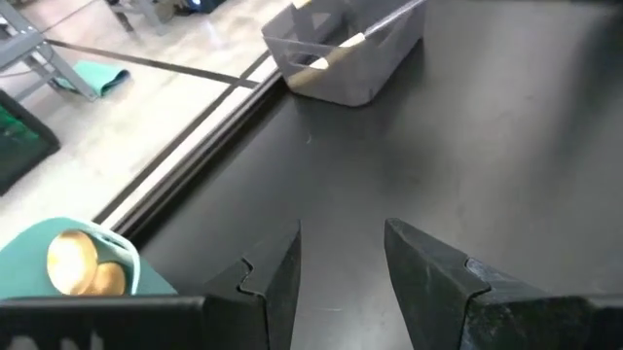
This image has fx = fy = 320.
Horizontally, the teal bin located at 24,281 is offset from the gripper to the left.
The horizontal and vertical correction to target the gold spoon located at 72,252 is 8.1 inches left and 3.4 inches down.
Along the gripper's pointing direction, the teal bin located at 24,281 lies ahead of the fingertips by 4.4 inches.
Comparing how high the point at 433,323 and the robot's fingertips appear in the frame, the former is lower.
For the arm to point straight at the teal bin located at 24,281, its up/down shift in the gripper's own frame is 4.3 inches down.
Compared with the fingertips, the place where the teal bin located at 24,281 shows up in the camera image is lower.
